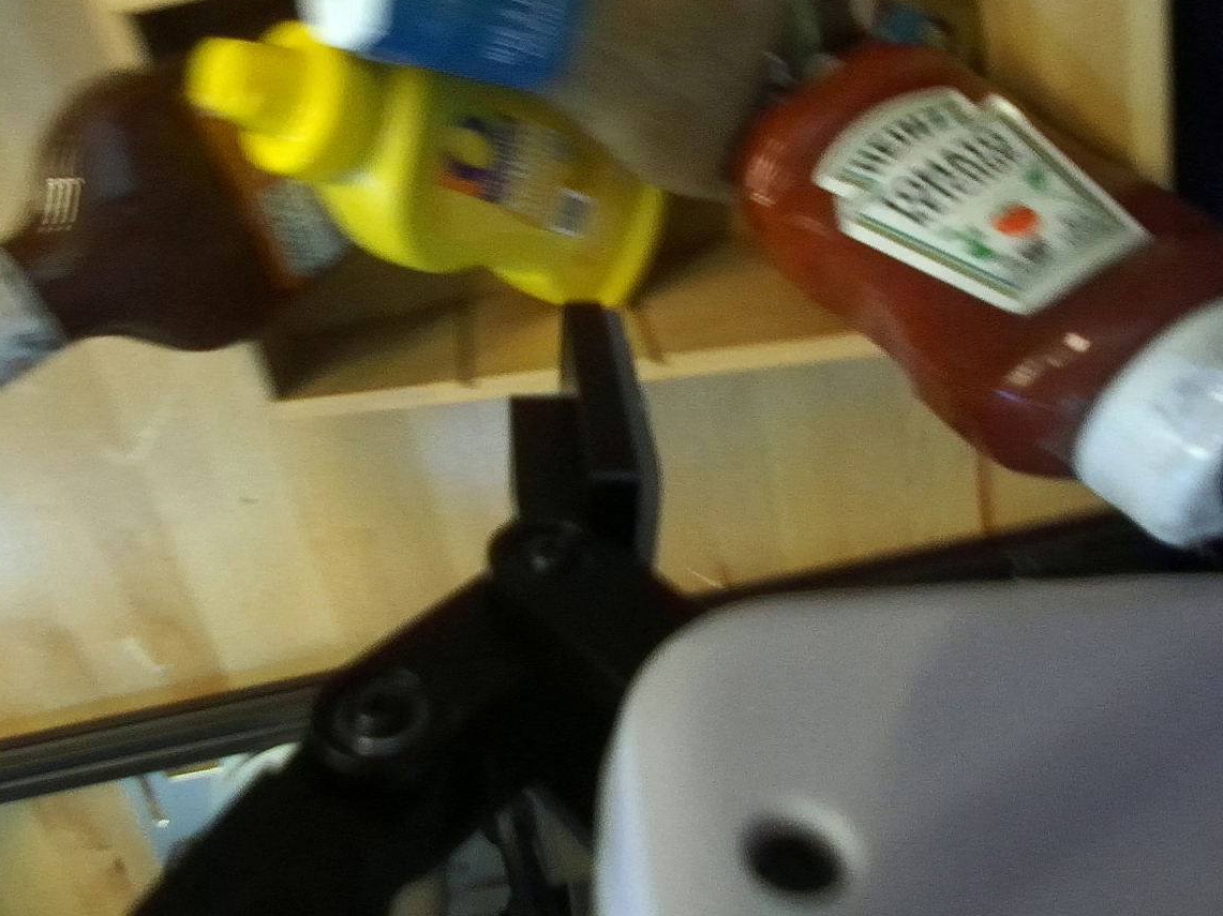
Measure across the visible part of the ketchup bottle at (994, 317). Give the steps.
Real span ≈ 7.5 cm
Edge pixels: (936, 412), (1096, 154)
Apparent span = √((1096 - 936)² + (412 - 154)²) = 304 px
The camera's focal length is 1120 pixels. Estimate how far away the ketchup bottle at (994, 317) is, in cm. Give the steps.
Depth = focal length × real span / apparent span = 1120 × 7.5 / 304 = 27.6 cm
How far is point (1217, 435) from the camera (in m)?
0.228
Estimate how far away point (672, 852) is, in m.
0.074
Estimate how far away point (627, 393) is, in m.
0.141
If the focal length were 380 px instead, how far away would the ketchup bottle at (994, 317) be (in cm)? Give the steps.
Depth = focal length × real span / apparent span = 380 × 7.5 / 304 = 9.4 cm
